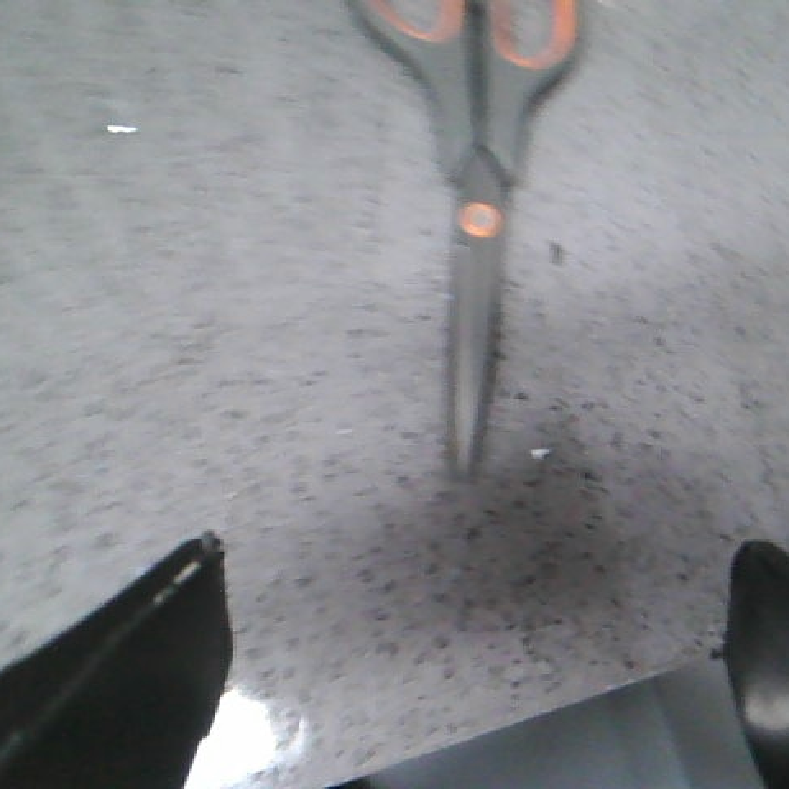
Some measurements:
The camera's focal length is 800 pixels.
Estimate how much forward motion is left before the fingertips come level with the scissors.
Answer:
Projected onto the approach axis, the distance from the fingertips to the scissors comes to 0.177 m.
